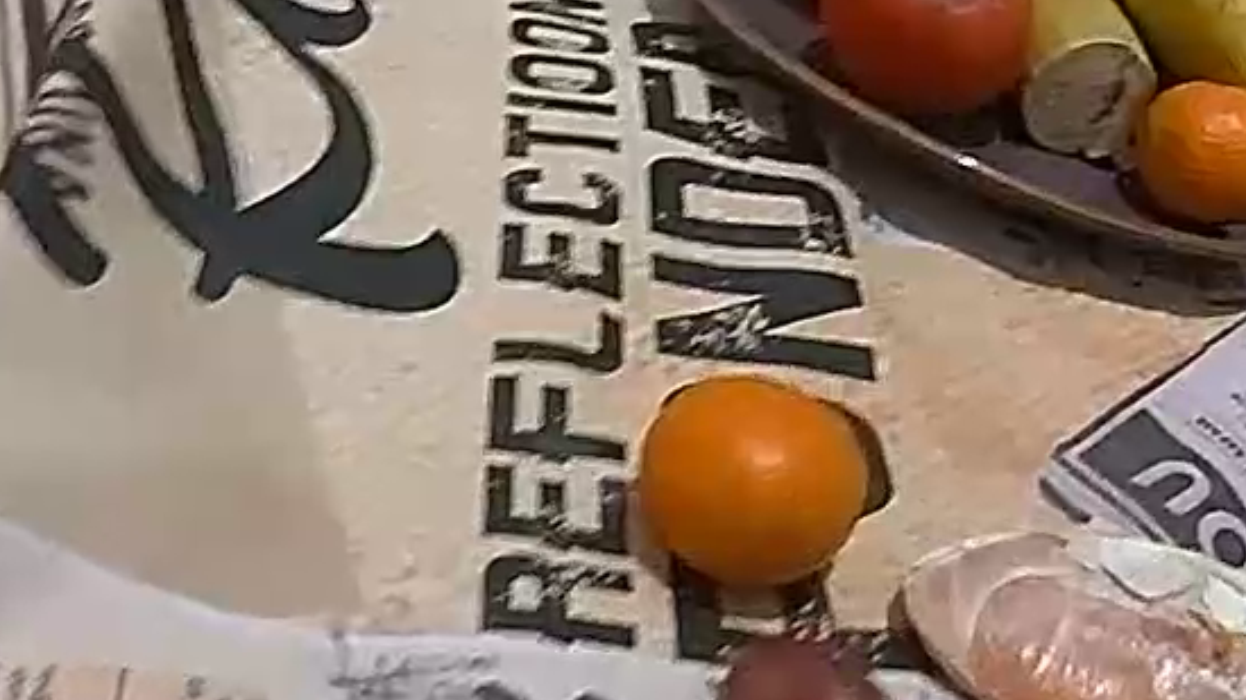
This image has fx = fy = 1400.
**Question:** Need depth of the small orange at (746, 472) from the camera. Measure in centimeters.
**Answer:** 19.9

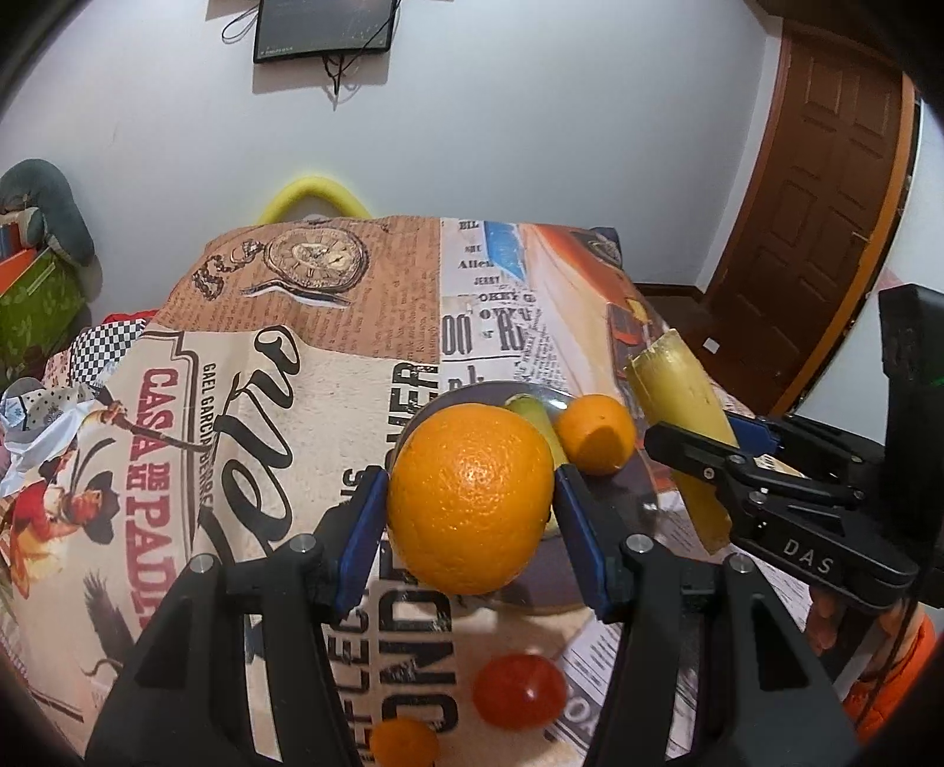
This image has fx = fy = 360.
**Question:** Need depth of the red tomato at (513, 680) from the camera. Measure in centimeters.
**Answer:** 12.6

